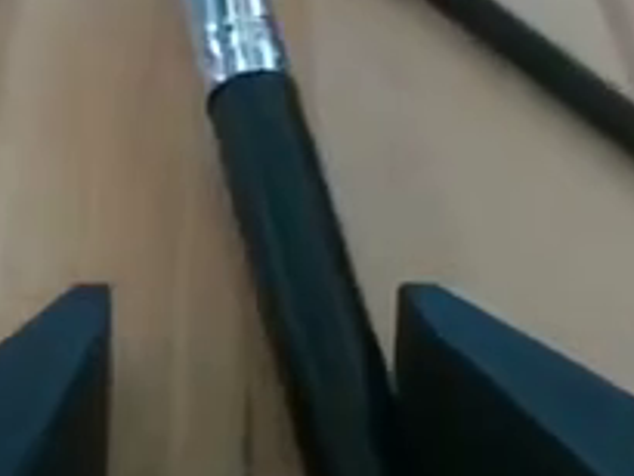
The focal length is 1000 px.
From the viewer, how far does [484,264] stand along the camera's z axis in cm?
12.0

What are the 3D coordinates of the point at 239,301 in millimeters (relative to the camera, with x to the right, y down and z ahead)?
(-9, 7, 114)

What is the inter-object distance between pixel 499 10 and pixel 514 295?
45 millimetres

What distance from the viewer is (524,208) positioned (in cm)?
12.6

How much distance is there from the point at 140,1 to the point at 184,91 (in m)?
0.02

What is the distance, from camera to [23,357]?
0.08 metres

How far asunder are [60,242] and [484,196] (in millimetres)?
52

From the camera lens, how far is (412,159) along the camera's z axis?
129 mm

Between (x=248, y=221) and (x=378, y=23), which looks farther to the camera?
(x=378, y=23)

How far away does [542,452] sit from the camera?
0.08 metres

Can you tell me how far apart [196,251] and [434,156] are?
3.3cm

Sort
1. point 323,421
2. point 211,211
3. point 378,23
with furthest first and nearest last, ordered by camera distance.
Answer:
point 378,23, point 211,211, point 323,421

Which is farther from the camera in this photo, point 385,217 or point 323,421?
point 385,217

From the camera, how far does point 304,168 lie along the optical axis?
11.7cm

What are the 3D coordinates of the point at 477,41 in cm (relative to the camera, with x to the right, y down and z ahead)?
(2.2, -2.8, 14.3)

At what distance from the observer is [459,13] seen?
0.471 ft

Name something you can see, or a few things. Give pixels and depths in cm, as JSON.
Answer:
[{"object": "silver-ferruled brush", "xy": [236, 60], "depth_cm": 12.7}]

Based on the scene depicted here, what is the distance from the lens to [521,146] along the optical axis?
13.2 cm
